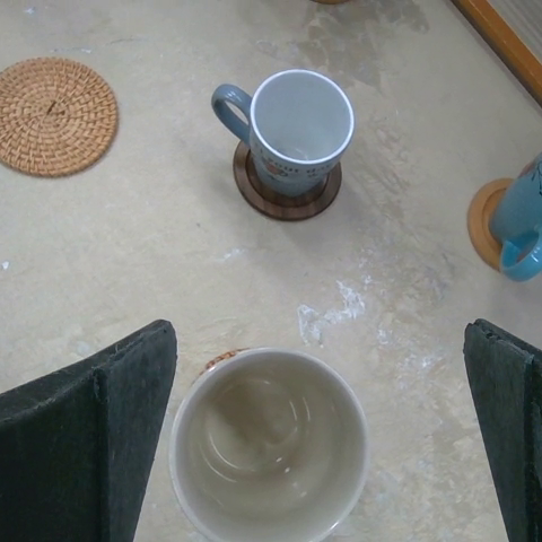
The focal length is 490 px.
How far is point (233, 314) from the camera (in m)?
0.375
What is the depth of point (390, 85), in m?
0.448
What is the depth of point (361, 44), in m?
0.451
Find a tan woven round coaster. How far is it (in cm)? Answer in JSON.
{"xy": [47, 104], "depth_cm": 37.3}
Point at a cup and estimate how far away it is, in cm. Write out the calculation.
Pixel: (297, 112)
Edge pixels: (265, 81), (327, 173)
Size in the image = √((327 - 265)² + (173 - 81)²) = 111 px
Real size ≈ 7.1 cm
Depth = focal length × real size / size in the image = 490 × 7.1 / 111 = 31.3 cm
